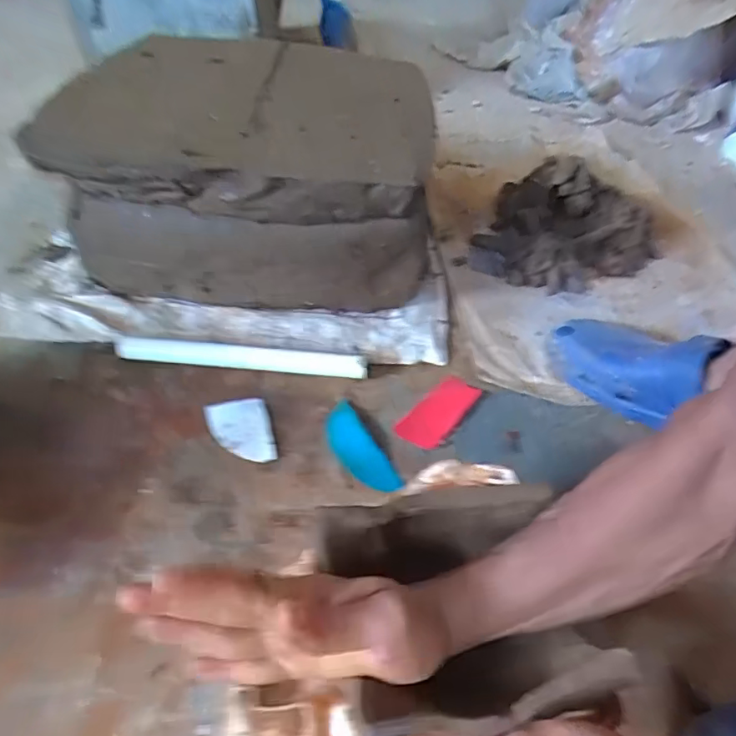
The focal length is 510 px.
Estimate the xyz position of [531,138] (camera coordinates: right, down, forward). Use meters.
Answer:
(0.337, -0.471, 1.048)

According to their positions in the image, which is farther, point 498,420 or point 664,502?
point 498,420

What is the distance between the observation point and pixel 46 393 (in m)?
0.532

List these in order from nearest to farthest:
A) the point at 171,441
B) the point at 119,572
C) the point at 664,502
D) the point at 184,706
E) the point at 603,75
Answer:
the point at 664,502 → the point at 184,706 → the point at 119,572 → the point at 171,441 → the point at 603,75

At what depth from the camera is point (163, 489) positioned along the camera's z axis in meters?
0.461

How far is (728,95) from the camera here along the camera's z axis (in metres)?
1.108

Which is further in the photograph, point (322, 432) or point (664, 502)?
point (322, 432)

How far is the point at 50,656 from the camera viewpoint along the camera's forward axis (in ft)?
1.194

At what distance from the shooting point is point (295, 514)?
17.83 inches

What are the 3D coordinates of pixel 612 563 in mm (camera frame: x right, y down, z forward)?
(150, 120, 312)

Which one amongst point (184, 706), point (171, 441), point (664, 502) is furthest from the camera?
point (171, 441)

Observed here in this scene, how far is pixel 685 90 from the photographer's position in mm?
1095

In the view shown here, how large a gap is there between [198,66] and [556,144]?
721 mm

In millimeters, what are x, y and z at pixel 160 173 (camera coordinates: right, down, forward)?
(-203, -190, 498)

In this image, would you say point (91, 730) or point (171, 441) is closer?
point (91, 730)

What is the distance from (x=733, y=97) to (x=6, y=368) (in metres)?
1.437

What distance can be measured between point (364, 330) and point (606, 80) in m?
0.922

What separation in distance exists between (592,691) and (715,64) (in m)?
1.301

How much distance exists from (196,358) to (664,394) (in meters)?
0.485

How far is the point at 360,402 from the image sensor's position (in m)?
0.545

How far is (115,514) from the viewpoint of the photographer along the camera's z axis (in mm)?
438

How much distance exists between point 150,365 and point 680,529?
508 mm

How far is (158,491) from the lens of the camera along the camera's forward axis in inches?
18.10
